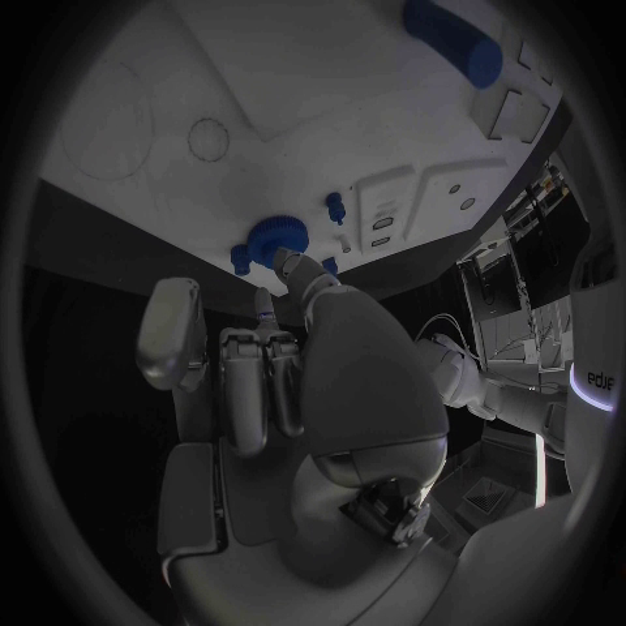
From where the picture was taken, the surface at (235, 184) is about 10.1 centimetres away.
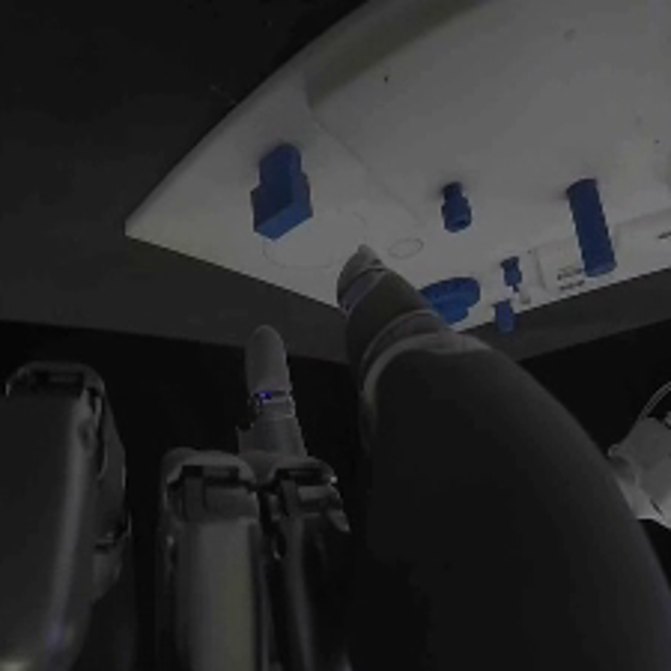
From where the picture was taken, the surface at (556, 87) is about 12.0 centimetres away.
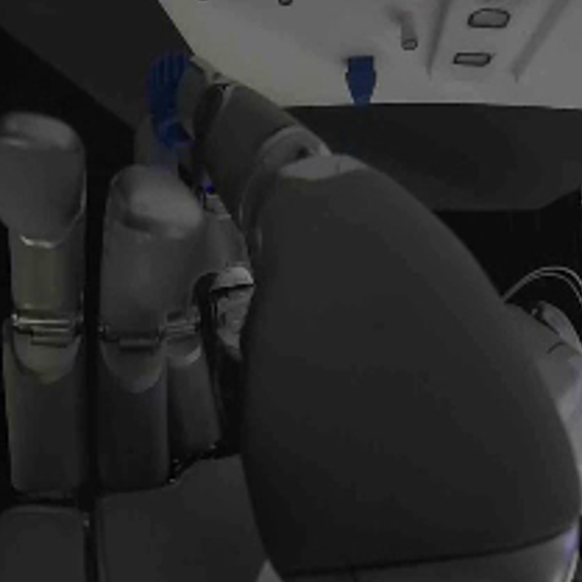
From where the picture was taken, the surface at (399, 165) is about 44.0 centimetres away.
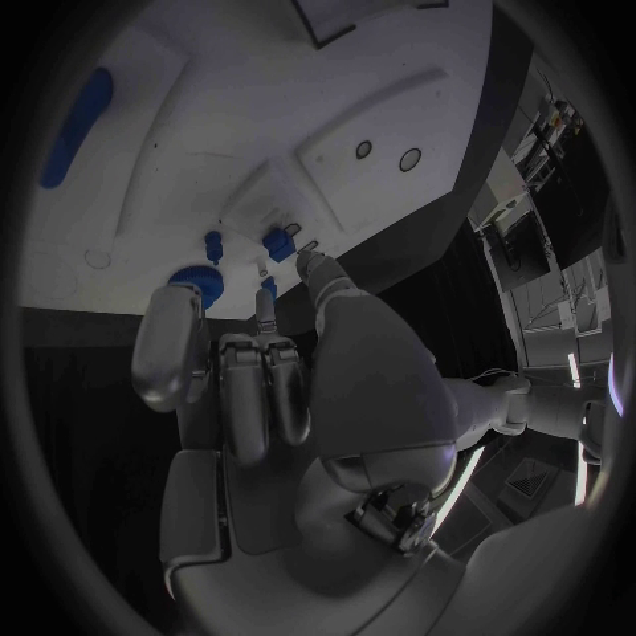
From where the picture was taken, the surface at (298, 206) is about 13.2 centimetres away.
